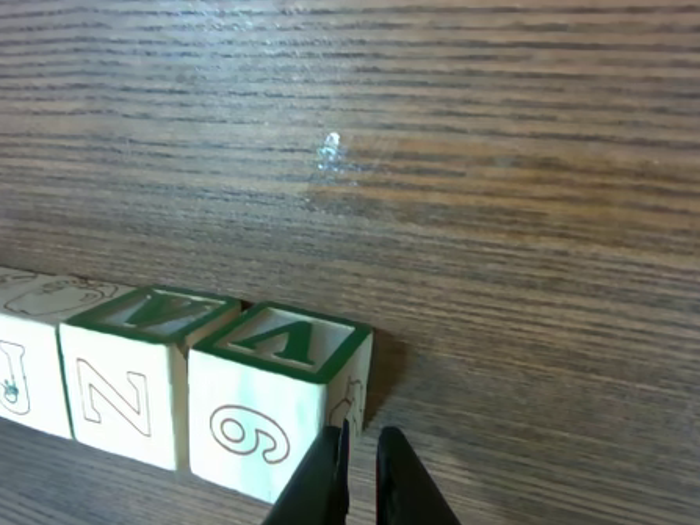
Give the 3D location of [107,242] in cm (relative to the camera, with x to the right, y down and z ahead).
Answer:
(-6.5, -0.5, 13.7)

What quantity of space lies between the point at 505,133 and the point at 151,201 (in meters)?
0.087

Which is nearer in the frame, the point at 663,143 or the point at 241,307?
the point at 663,143

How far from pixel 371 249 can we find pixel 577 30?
0.187 ft

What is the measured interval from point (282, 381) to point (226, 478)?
0.090 ft

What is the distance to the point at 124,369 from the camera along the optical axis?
0.105 m

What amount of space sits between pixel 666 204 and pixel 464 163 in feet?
0.122

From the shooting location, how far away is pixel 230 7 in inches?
4.29

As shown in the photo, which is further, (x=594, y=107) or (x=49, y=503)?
(x=49, y=503)

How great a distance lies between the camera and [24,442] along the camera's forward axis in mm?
172

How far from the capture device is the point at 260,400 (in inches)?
3.75

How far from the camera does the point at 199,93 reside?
11.7 centimetres

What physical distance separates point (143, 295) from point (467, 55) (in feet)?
0.305

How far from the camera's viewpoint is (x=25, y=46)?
0.130m

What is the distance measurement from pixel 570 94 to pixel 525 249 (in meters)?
0.030

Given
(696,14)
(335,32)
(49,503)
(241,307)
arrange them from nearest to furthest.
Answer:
(696,14)
(335,32)
(241,307)
(49,503)

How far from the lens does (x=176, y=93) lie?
11.9cm

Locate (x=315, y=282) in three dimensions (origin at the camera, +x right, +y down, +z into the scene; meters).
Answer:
(-0.008, 0.005, 0.118)

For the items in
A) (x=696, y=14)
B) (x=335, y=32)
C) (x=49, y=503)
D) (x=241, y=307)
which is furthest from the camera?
(x=49, y=503)

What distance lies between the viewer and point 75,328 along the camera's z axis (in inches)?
4.23

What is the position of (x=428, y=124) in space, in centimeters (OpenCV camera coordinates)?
(1.6, -2.7, 10.1)

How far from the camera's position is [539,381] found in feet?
0.349
